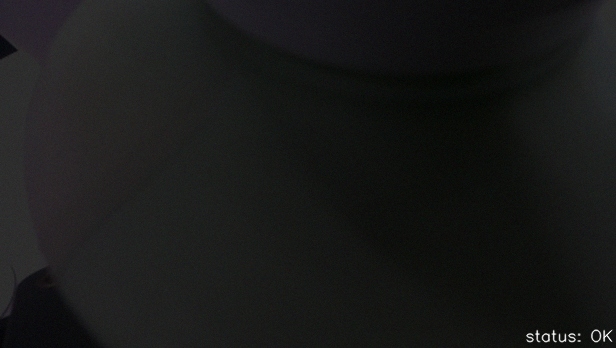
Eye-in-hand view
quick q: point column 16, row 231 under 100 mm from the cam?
no
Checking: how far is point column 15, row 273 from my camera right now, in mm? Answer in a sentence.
That's 210 mm.
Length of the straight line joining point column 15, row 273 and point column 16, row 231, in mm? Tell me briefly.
Around 32 mm.
